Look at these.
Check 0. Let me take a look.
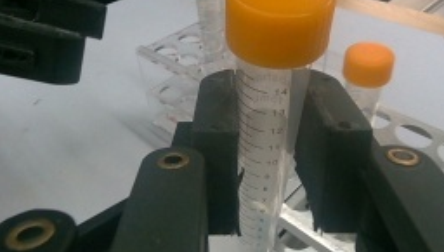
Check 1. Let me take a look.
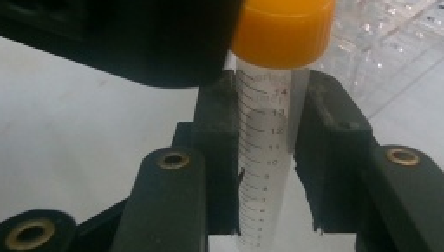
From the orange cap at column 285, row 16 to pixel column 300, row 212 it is 158 millimeters.
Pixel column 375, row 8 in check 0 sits 531 millimeters from the camera.
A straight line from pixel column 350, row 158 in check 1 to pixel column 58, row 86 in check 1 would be 258 millimeters long.
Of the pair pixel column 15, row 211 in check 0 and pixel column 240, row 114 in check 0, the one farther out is pixel column 15, row 211 in check 0.
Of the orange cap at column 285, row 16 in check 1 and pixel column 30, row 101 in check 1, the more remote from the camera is pixel column 30, row 101 in check 1.
